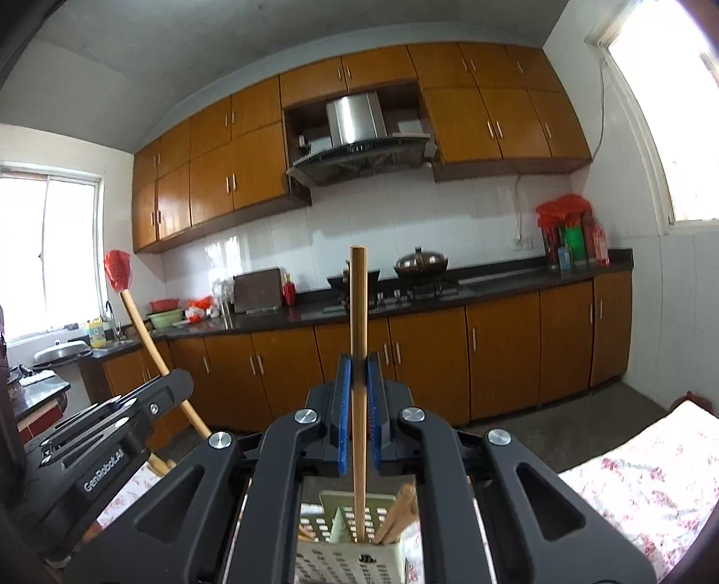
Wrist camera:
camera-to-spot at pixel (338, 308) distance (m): 1.45
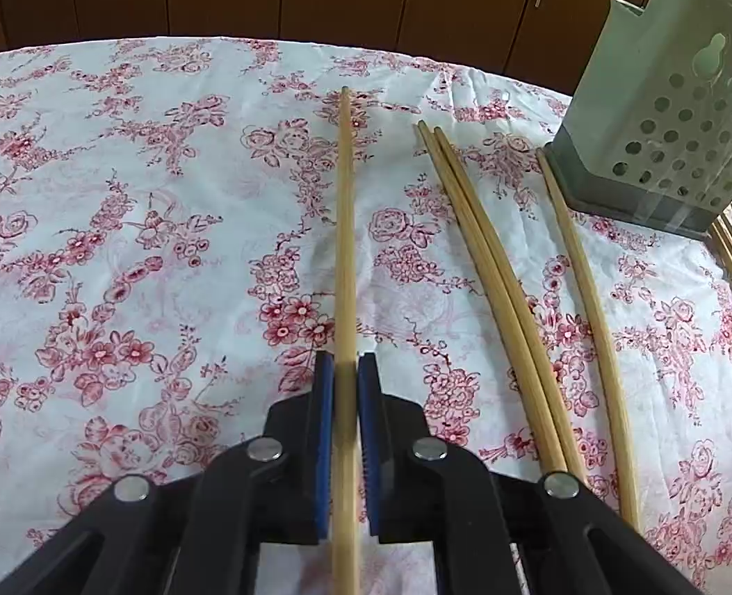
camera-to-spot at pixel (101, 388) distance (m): 0.11
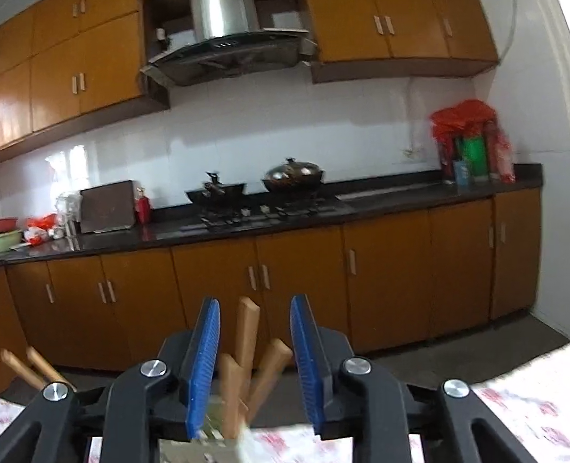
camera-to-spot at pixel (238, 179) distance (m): 1.83
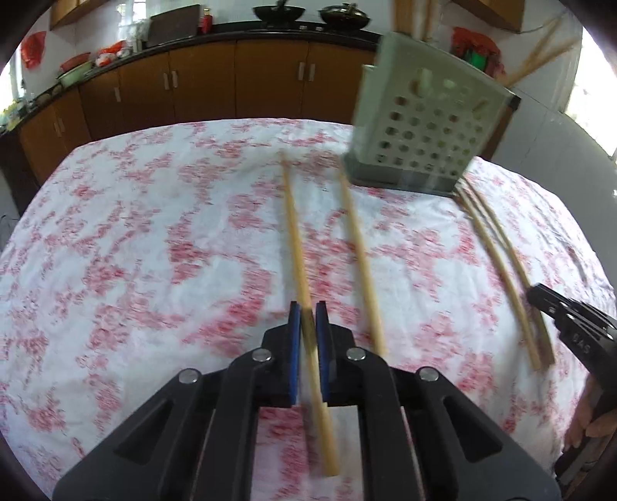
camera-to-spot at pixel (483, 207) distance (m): 0.22
